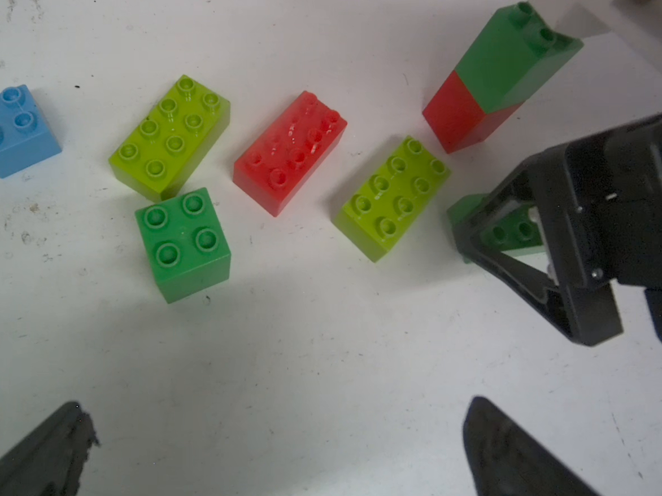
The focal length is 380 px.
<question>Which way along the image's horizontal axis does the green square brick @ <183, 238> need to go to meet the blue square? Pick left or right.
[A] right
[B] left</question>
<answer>B</answer>
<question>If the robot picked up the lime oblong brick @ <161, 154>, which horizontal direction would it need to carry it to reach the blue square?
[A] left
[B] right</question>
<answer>A</answer>
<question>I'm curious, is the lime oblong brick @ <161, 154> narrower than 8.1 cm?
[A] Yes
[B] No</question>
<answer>A</answer>
